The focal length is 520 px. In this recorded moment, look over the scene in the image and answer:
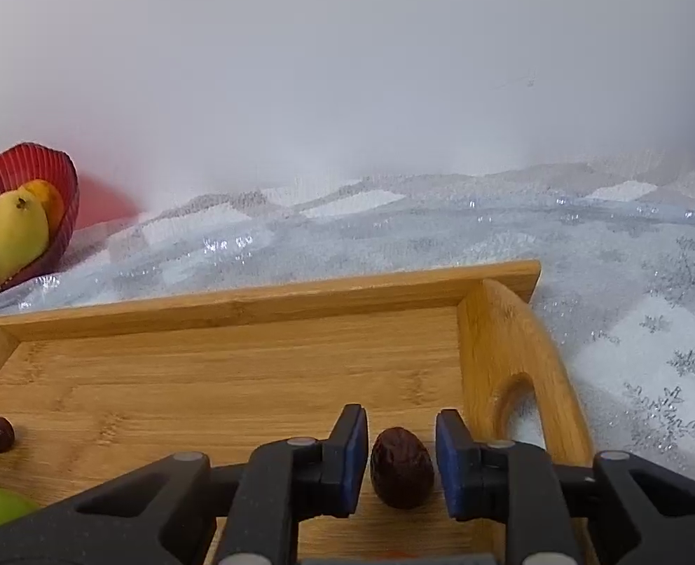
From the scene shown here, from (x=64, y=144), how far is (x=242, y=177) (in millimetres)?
247

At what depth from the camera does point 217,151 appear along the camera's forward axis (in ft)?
1.853

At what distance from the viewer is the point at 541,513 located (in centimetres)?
6.8

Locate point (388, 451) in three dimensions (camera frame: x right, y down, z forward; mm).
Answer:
(13, 57, 169)

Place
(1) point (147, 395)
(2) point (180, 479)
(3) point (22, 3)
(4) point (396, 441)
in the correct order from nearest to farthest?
1. (2) point (180, 479)
2. (4) point (396, 441)
3. (1) point (147, 395)
4. (3) point (22, 3)

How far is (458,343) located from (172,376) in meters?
0.146

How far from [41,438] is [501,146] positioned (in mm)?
491

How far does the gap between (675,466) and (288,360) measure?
179 mm

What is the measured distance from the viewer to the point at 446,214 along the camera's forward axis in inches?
15.17

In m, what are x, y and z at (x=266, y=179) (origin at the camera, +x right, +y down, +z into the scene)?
(-0.092, -0.115, 0.576)

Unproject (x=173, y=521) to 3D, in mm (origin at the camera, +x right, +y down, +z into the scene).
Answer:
(-27, 35, 69)

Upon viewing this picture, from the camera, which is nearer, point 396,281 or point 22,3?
point 396,281

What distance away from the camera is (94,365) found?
0.918 feet

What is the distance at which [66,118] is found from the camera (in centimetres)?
55.7

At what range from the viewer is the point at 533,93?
0.488 m

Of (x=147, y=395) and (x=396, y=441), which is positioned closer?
(x=396, y=441)

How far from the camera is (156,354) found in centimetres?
27.7

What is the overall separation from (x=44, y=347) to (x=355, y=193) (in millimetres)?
315

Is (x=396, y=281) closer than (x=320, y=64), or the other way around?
(x=396, y=281)

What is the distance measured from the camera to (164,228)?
50.0cm

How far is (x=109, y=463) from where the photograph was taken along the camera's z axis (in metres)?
0.213

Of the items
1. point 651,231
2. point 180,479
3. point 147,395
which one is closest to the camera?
point 180,479

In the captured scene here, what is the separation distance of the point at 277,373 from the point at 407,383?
0.064 m
